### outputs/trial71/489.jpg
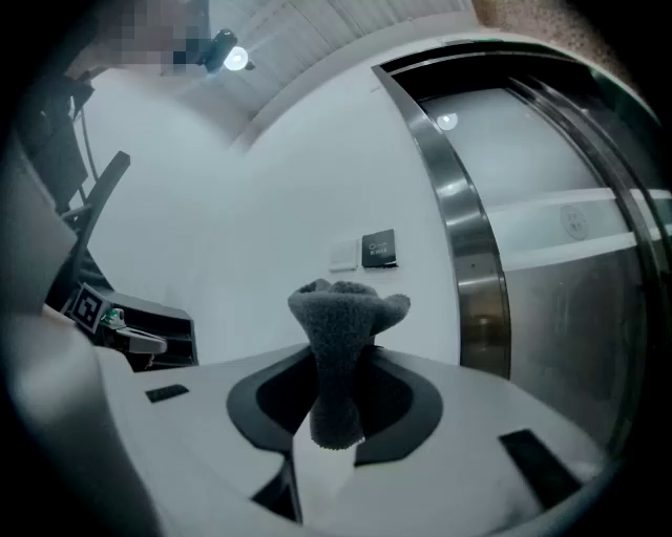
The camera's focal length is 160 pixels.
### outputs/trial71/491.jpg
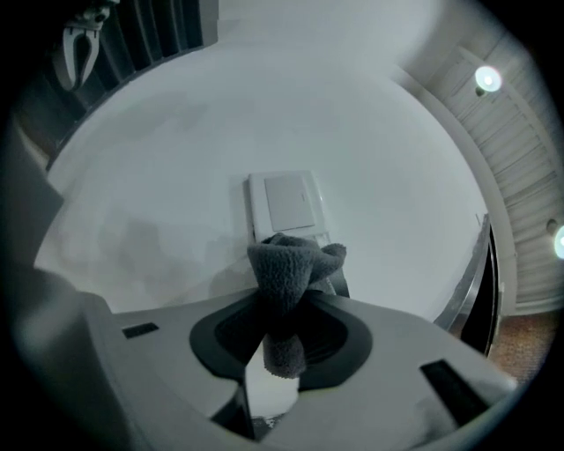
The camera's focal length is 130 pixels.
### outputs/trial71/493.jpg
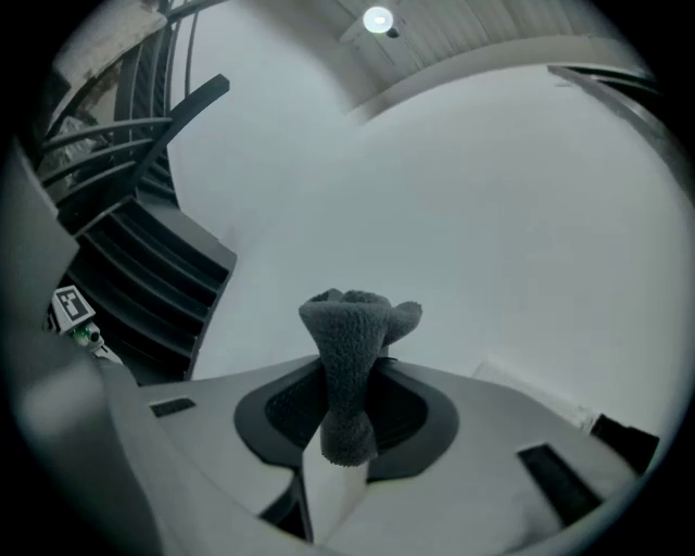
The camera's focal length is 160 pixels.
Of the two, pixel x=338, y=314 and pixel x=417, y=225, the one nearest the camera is pixel x=338, y=314.
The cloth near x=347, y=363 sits eight centimetres from the camera.
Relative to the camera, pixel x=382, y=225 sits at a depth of twenty-six centimetres.
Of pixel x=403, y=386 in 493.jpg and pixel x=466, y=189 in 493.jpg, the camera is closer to pixel x=403, y=386 in 493.jpg.
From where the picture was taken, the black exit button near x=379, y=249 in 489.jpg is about thirty-six centimetres away.
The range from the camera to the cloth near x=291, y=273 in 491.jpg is eight centimetres.
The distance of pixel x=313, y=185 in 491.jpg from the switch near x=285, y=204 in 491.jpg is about four centimetres.
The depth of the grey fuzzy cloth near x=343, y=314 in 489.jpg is eight centimetres.
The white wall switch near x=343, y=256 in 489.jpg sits forty-two centimetres from the camera.
